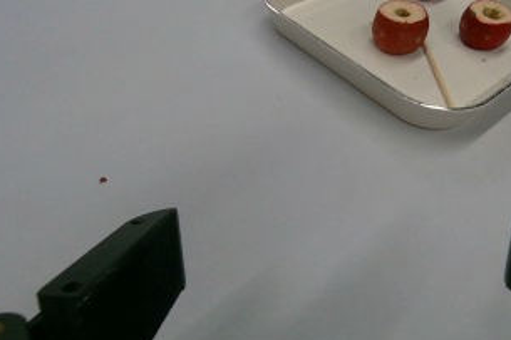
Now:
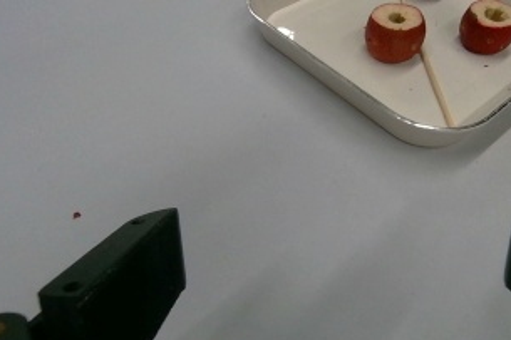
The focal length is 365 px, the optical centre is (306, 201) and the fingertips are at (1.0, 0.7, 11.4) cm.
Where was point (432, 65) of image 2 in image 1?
[434, 58]
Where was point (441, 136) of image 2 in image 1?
[444, 117]
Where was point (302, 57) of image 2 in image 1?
[315, 45]
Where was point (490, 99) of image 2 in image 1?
[487, 88]
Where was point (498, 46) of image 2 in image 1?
[495, 42]
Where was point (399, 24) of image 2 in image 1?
[405, 17]
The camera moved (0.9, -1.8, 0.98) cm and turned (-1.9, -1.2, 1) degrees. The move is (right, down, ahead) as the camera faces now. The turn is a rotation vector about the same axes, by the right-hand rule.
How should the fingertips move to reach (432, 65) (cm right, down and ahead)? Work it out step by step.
Match in image 1: (434, 58)
Lens distortion: small
Corrected for the turn = (434, 58) rotated by (1.9, 1.2, -1) degrees = (442, 40)
Parallax in y = 40 − 65 = -25 px
Pixels from centre = 40 − 201 = -161 px
Depth = (focal length × move down − pixels from centre × move ahead) / parallax = (365 × (-1.8) − (-161) × 0.98) / (-25) = (-657 − (-157.78)) / (-25) = -499.22 / (-25) = 20.0 cm
Right of the camera = (x − centre x) × depth / focal length = (432 − 306) × 20.0 / 365 = 6.9 cm
Down from the camera = (y − centre y) × depth / focal length = (65 − 201) × 20.0 / 365 = -7.5 cm
Offset = (right, down, depth) − fingertips = (6.9, -7.5, 20.0) − (1.0, 0.7, 11.4) = (5.9, -8.2, 8.6) cm
Between the fingers? no
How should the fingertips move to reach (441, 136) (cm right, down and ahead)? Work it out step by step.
Match in image 1: (444, 117)
Lens distortion: small
Corrected for the turn = (444, 117) rotated by (1.9, 1.2, -1) degrees = (452, 101)
Parallax in y = 101 − 136 = -35 px
Pixels from centre = 101 − 201 = -100 px
Depth = (focal length × move down − pixels from centre × move ahead) / parallax = (365 × (-1.8) − (-100) × 0.98) / (-35) = (-657 − (-98)) / (-35) = -559 / (-35) = 16.0 cm
Right of the camera = (x − centre x) × depth / focal length = (441 − 306) × 16.0 / 365 = 5.9 cm
Down from the camera = (y − centre y) × depth / focal length = (136 − 201) × 16.0 / 365 = -2.8 cm
Offset = (right, down, depth) − fingertips = (5.9, -2.8, 16.0) − (1.0, 0.7, 11.4) = (4.9, -3.5, 4.6) cm
Between the fingers? no
